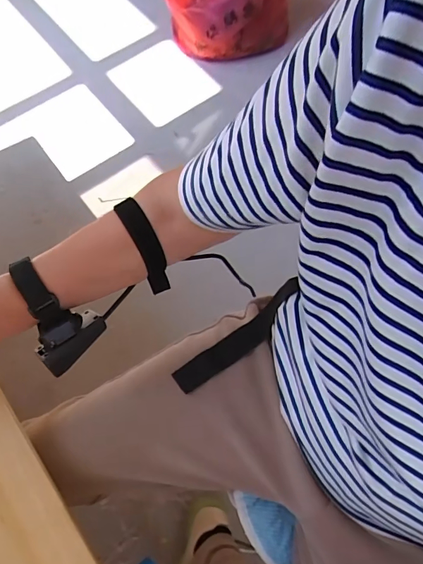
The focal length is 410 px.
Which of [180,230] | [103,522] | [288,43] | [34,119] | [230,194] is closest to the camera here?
[230,194]

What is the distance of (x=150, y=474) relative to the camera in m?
0.449

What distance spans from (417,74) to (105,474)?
0.445 meters

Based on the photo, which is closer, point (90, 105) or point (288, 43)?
point (90, 105)

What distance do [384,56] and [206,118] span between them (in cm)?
127.2

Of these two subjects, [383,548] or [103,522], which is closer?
[383,548]

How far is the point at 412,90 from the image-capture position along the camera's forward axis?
0.671 feet

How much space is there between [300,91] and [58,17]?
226.9cm

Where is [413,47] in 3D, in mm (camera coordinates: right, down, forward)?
(78, -92, 198)

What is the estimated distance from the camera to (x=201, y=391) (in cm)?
44.9

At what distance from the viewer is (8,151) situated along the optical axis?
4.036ft

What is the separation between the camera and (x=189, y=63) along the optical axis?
1721mm

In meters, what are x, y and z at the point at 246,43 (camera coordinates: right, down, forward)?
(0.087, -0.742, 1.461)

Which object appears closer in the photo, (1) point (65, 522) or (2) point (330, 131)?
(2) point (330, 131)

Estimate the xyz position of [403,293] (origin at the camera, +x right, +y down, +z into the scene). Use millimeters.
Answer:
(106, 10, 256)

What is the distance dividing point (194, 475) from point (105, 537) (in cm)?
52.0

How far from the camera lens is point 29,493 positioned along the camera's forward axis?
376 mm

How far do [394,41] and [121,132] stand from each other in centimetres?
134.2

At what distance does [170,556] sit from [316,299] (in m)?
0.748

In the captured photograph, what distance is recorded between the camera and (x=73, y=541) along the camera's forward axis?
36.2 centimetres

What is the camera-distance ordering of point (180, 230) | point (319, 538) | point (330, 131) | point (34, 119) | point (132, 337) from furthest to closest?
1. point (34, 119)
2. point (132, 337)
3. point (319, 538)
4. point (180, 230)
5. point (330, 131)

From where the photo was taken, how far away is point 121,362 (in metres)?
0.991

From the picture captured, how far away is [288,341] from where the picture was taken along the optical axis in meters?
0.425
